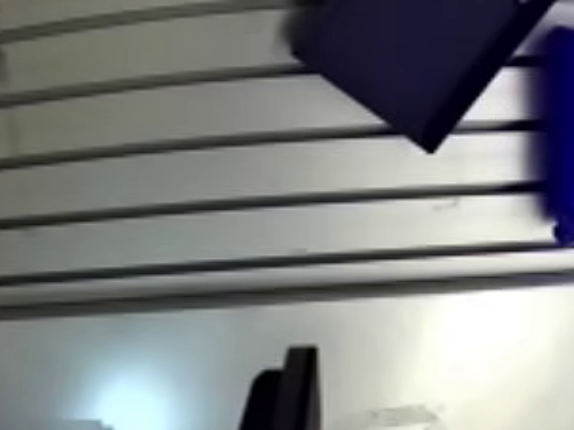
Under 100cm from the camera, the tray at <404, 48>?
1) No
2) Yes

2

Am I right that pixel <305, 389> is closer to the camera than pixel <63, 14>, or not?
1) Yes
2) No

1

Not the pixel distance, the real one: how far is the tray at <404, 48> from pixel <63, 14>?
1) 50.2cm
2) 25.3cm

2

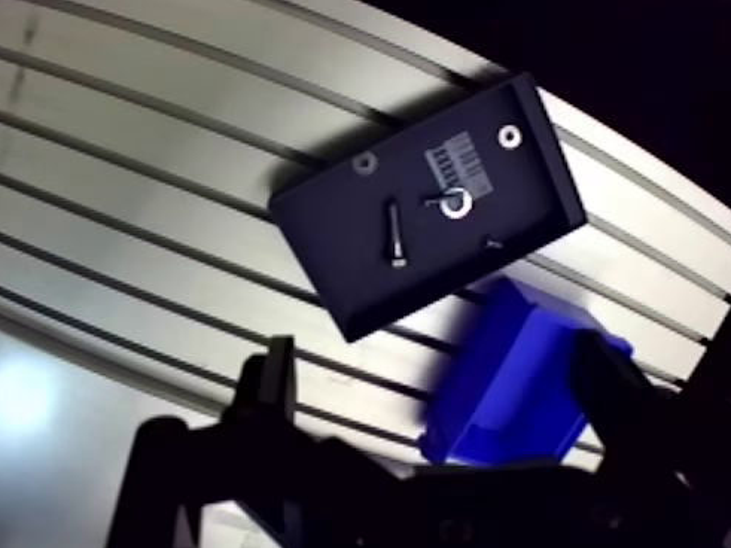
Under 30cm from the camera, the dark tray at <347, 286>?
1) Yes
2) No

2

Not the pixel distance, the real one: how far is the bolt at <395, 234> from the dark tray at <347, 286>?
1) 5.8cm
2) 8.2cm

1

